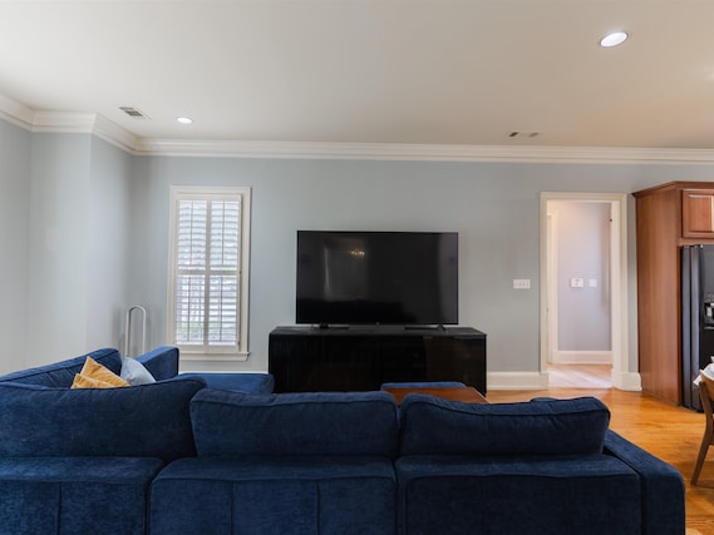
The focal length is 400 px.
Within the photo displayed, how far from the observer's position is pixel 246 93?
328 cm

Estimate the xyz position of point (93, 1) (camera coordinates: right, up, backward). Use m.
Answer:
(-1.43, 1.44, -2.19)

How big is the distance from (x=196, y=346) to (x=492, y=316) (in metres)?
3.37

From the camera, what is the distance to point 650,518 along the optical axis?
1.19 m

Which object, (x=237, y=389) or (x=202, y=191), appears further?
(x=202, y=191)

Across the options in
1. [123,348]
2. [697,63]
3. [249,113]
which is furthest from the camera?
[123,348]

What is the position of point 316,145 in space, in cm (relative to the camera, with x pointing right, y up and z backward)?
(-45, 137, -451)

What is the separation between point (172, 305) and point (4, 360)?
4.79 ft

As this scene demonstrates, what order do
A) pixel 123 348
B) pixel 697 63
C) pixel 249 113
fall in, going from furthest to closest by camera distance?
pixel 123 348 → pixel 249 113 → pixel 697 63

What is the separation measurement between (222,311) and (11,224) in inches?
79.3

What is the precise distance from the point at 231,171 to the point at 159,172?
0.80 metres

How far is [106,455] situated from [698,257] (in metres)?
4.83

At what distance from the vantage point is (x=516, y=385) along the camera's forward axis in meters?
4.52

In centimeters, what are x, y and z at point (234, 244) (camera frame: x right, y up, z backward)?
(-139, 26, -454)

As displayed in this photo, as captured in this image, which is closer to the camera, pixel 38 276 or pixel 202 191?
pixel 38 276

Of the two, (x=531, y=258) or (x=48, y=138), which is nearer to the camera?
(x=48, y=138)

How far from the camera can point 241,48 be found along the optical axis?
8.55 feet

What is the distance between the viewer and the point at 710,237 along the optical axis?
3.94m

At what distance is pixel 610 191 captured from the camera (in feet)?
15.0

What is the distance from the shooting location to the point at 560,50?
8.45 feet

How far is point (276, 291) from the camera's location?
14.9ft

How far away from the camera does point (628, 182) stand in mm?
4592

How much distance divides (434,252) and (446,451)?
10.4ft
